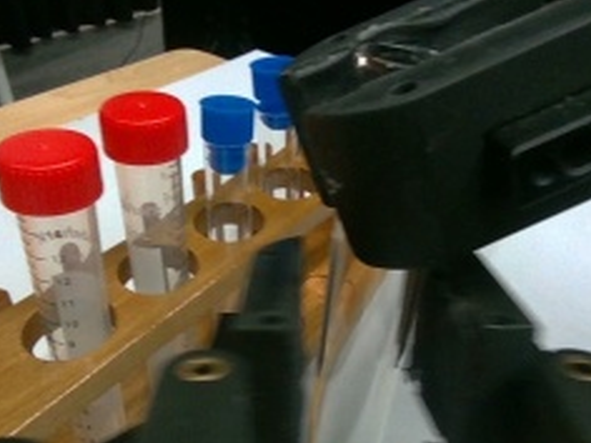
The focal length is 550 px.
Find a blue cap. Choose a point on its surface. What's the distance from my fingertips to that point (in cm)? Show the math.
Where the fingertips would meet: pixel (356, 302), depth ≈ 11.4 cm
Blue cap: pixel (226, 111), depth ≈ 15.3 cm
Forward = object depth − fingertip depth = 15.3 − 11.4 = 3.9 cm
Right of the fingertips ≈ -3.3 cm
Down from the fingertips ≈ -5.1 cm
Total distance = √(forward² + right² + down²) = √(3.9² + (-3.3)² + (-5.1)²) = 7.2 cm
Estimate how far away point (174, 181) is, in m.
0.139
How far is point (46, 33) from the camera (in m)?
2.079
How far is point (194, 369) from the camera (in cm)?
7.2
